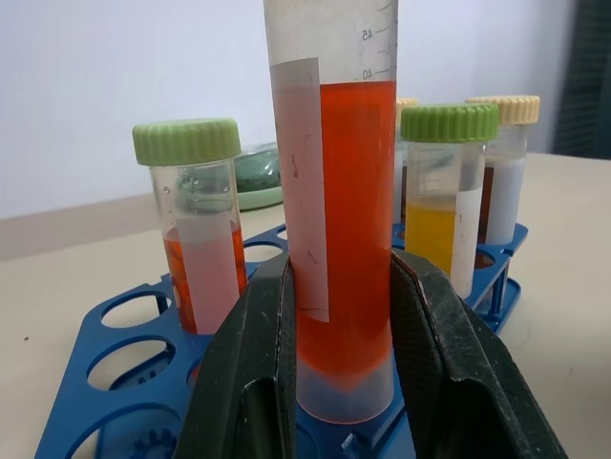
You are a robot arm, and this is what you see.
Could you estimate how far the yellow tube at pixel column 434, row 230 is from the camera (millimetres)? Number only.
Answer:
146
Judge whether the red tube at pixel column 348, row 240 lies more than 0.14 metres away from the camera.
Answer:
no
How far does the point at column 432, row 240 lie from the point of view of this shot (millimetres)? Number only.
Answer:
147
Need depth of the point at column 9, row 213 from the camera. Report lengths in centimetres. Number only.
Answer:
48.3
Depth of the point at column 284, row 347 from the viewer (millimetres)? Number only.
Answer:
67
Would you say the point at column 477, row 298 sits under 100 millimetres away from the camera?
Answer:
no
